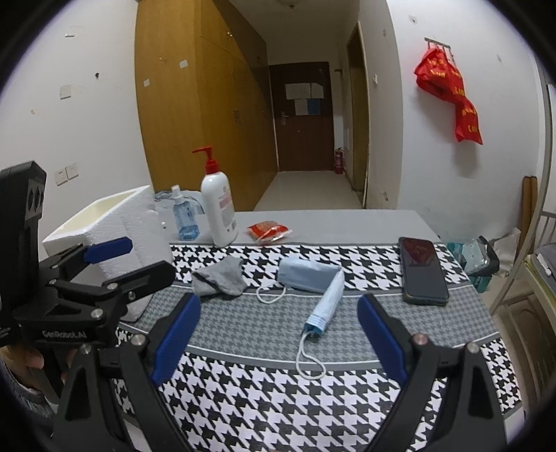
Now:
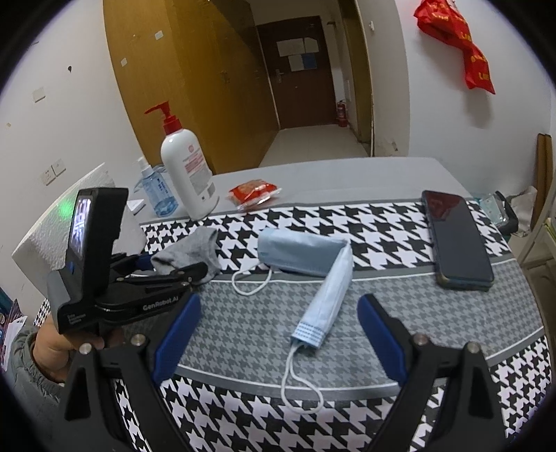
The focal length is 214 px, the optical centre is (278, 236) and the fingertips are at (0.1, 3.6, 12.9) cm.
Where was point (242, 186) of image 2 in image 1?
[259, 225]
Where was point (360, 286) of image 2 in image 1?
[348, 300]
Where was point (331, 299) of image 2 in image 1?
[331, 300]
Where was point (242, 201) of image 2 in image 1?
[260, 237]
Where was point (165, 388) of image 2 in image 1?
[199, 369]
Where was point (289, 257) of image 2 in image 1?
[300, 278]
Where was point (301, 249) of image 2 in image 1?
[310, 272]
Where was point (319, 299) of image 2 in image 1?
[324, 300]
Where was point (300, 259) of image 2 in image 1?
[308, 279]
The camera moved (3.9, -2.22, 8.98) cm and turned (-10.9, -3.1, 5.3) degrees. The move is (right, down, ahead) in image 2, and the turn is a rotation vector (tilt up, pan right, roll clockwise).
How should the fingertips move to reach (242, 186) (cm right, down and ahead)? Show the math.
Match in image 1: (259, 225)
Lens distortion: too large to triangulate
Depth ≈ 34.2 cm
Right of the camera ≈ -6.0 cm
Down from the camera ≈ -8.2 cm
From the fingertips = (right, down, depth) − fingertips = (-6.0, -8.2, 34.2) − (0.1, 3.6, 12.9) = (-6.1, -11.8, 21.3) cm
Is that point where the fingertips would close? no
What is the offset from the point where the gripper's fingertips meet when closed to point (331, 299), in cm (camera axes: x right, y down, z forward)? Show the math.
Match in image 1: (331, 300)
Lens distortion: small
With the camera's turn undone = (331, 300) rotated by (10.9, 3.1, -5.3) degrees = (345, 253)
Parallax in y = 253 − 299 = -46 px
Pixels from centre = 253 − 236 = 17 px
Depth = (focal length × move down − pixels from centre × move ahead) / parallax = (214 × (-2.22) − 17 × 8.98) / (-46) = (-475.08 − 152.66) / (-46) = -627.74 / (-46) = 13.6 cm
Right of the camera ≈ 3.6 cm
Down from the camera ≈ 4.2 cm
From the fingertips = (right, down, depth) − fingertips = (3.6, 4.2, 13.6) − (0.1, 3.6, 12.9) = (3.5, 0.6, 0.7) cm
Is that point where the fingertips would close? maybe
